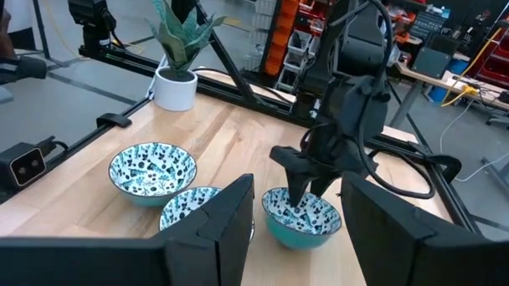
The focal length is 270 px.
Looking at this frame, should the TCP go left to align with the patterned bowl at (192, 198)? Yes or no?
yes
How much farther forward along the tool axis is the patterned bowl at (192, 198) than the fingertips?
23.2 centimetres
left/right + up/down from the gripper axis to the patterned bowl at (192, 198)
11.8 centimetres left / 16.0 centimetres down
